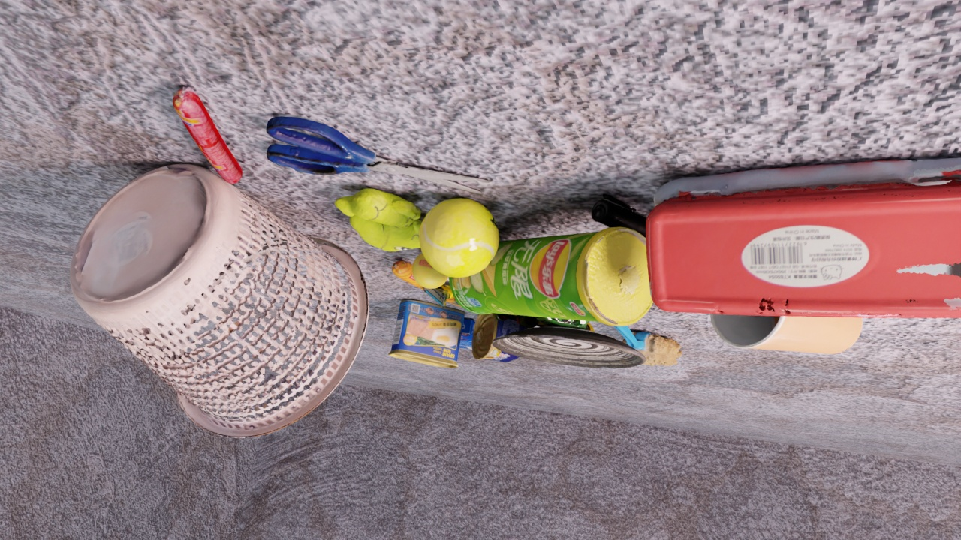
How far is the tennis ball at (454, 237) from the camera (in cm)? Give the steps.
Edge pixels: (419, 237), (499, 237)
Real size ≈ 6.5 cm
Size in pixels = 499 - 419 = 80 px
Focal length ≈ 690 px
Depth = focal length * real size / size in pixels = 690 * 6.5 / 80 = 56.1 cm
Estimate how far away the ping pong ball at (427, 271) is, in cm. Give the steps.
Edge pixels: (415, 258), (444, 284)
Real size ≈ 4.1 cm
Size in pixels = sqrt((444 - 415)^2 + (284 - 258)^2) = 39 px
Depth = focal length * real size / size in pixels = 690 * 4.1 / 39 = 72.5 cm
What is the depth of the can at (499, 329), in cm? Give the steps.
Edge pixels: (473, 327), (522, 327)
Real size ≈ 6.9 cm
Size in pixels = 522 - 473 = 49 px
Depth = focal length * real size / size in pixels = 690 * 6.9 / 49 = 97.2 cm
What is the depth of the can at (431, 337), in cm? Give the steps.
Edge pixels: (395, 325), (459, 339)
Real size ≈ 9.7 cm
Size in pixels = sqrt((459 - 395)^2 + (339 - 325)^2) = 66 px
Depth = focal length * real size / size in pixels = 690 * 9.7 / 66 = 101.4 cm
